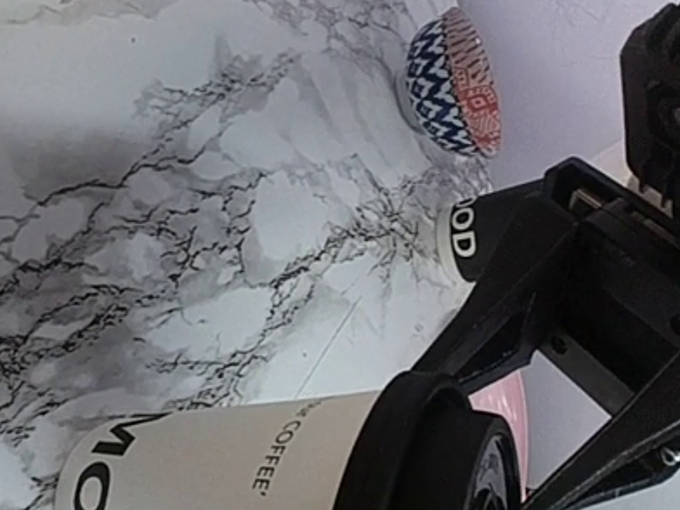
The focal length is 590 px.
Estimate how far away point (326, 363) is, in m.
0.298
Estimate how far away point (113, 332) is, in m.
0.189
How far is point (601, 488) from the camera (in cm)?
14.8
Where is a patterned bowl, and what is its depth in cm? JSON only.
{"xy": [444, 87], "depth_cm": 37.2}
